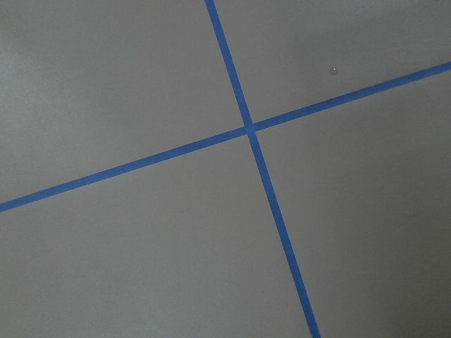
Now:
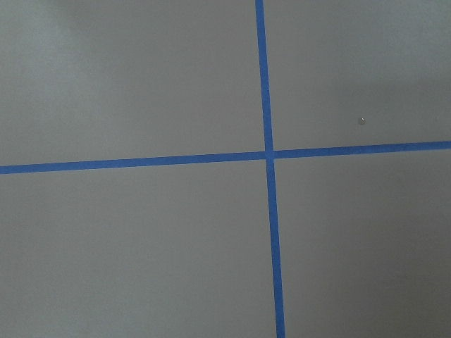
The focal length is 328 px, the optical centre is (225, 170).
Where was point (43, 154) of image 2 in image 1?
[24, 185]
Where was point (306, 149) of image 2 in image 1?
[285, 114]
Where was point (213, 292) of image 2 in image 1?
[228, 278]
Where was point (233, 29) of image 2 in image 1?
[182, 11]
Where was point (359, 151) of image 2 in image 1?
[339, 102]
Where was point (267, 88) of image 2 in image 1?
[231, 62]
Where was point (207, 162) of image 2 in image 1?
[190, 151]
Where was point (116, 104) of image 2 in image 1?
[84, 117]
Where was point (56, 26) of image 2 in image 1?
[3, 53]
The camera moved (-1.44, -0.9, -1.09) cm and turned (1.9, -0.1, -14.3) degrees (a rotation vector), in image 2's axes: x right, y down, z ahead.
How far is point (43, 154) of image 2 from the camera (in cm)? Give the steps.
Same point in image 1: (24, 185)
Lens distortion: small
Corrected for the turn = (24, 185) rotated by (-1.9, 0.1, 14.3) degrees = (26, 146)
Shift in x = 26 - 43 = -17 px
Pixels from centre = 26 - 225 = -199 px
Depth = (focal length * move right - pixels from centre * move ahead) / shift = (328 * (-1.44) - (-199) * (-1.09)) / (-17) = (-472.32 - 216.91) / (-17) = -689.23 / (-17) = 40.5 cm
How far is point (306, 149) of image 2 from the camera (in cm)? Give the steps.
Same point in image 1: (285, 114)
Lens distortion: small
Corrected for the turn = (285, 114) rotated by (-1.9, 0.1, 14.3) degrees = (296, 142)
Shift in x = 296 - 306 = -10 px
Pixels from centre = 296 - 225 = 71 px
Depth = (focal length * move right - pixels from centre * move ahead) / shift = (328 * (-1.44) - 71 * (-1.09)) / (-10) = (-472.32 - (-77.39)) / (-10) = -394.93 / (-10) = 39.5 cm
